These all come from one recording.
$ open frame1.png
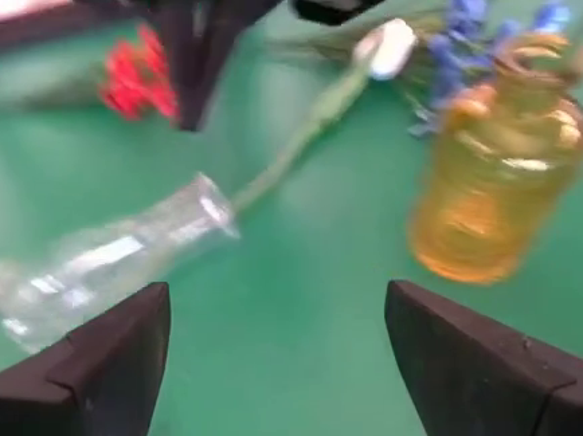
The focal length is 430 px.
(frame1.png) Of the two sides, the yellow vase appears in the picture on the right.
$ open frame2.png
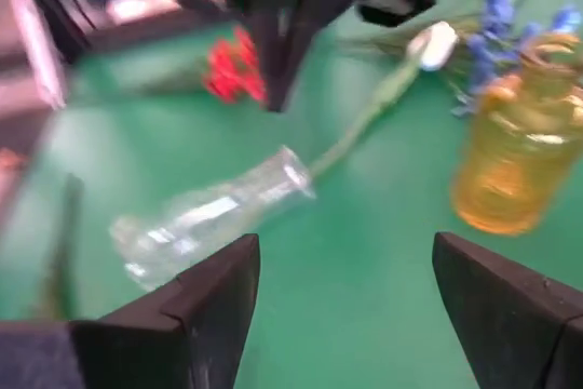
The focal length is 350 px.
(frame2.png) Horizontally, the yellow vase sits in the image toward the right.
